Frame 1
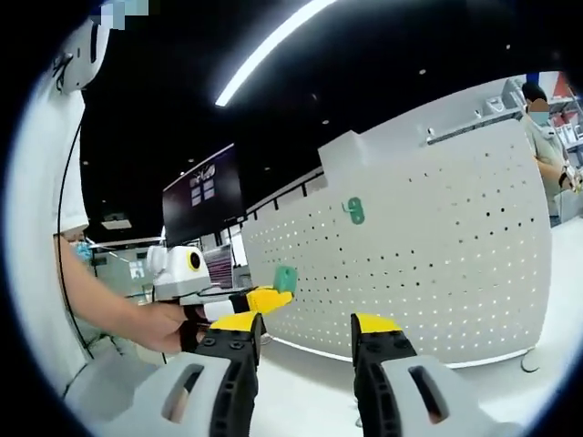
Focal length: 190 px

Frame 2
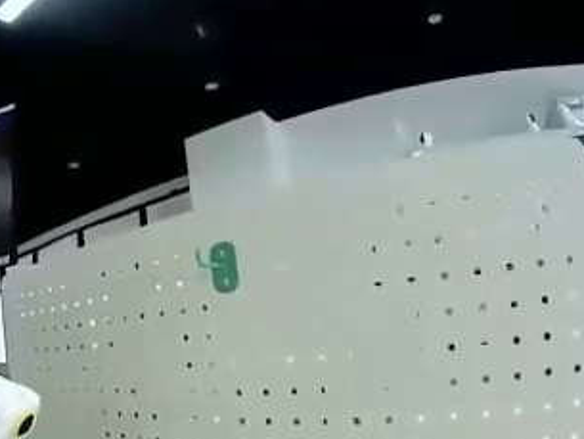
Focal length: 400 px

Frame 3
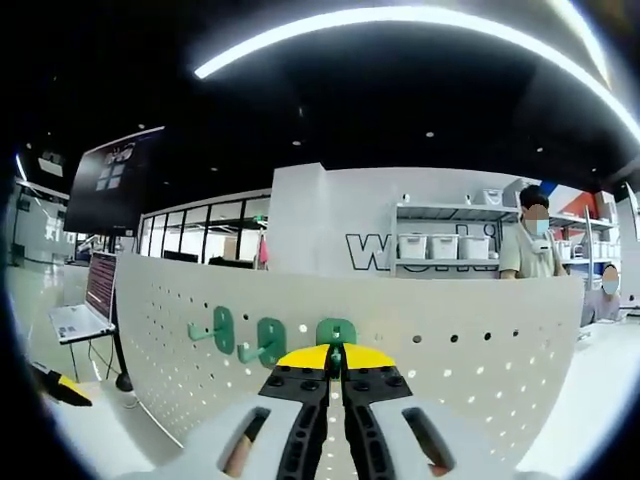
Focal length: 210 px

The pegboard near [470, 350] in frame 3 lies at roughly 4.2 inches from the camera.
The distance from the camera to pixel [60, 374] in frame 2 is 16.2 inches.
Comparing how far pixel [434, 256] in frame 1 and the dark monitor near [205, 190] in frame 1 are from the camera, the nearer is pixel [434, 256] in frame 1.
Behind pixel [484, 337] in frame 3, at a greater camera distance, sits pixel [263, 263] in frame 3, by 103.2 inches.
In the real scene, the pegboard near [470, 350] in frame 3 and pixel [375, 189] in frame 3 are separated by 106.0 inches, point to point.
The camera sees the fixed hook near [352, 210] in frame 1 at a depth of 12.6 inches.
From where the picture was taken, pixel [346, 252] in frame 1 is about 13.2 inches away.
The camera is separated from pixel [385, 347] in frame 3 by 4.9 inches.
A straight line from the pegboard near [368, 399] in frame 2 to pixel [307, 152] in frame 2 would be 112.2 inches long.
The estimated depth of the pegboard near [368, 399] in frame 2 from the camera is 11.3 inches.
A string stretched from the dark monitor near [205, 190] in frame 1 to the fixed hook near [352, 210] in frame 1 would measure 28.5 inches.
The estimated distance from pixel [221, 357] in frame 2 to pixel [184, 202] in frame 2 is 137.3 inches.
